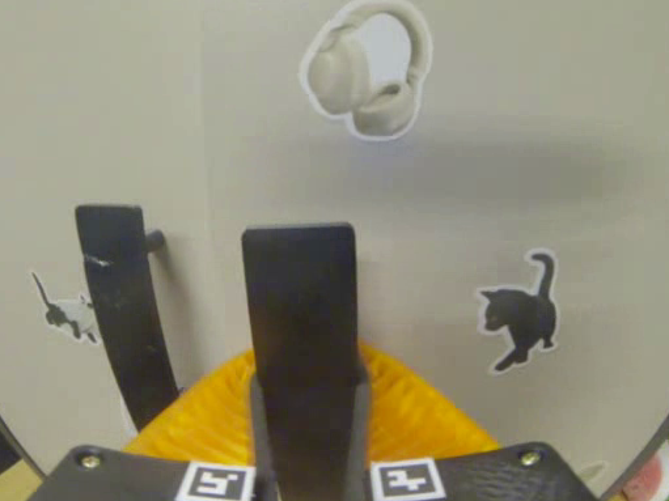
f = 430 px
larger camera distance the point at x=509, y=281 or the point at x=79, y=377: The point at x=79, y=377.
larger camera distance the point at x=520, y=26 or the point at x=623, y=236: The point at x=623, y=236.
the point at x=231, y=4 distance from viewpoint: 14.8 centimeters.
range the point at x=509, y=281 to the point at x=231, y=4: 18.7 centimeters.
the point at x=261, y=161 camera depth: 17.0 centimeters.
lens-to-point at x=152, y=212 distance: 18.6 centimeters.
